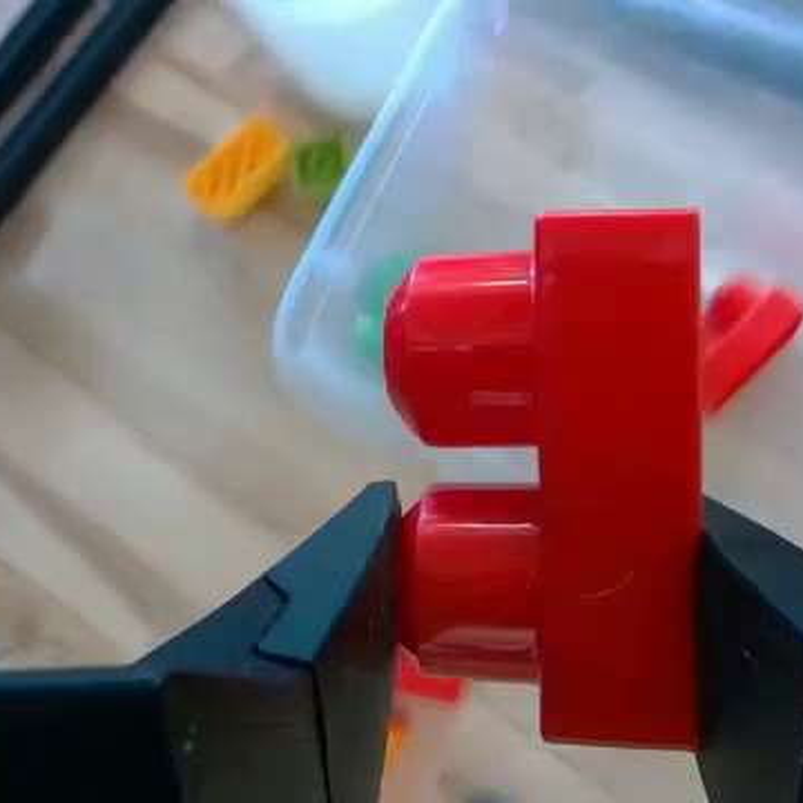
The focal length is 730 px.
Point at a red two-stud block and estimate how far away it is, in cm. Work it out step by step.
Pixel: (565, 465)
Opposite edges: (543, 217), (543, 732)
Span in pixels = 732 - 217 = 515 px
True span: about 6.1 cm
Distance from the camera = focal length * true span / span in pixels = 730 * 6.1 / 515 = 8.6 cm
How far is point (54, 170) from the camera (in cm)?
46.7
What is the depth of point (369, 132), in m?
0.436
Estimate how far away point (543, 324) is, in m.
0.085
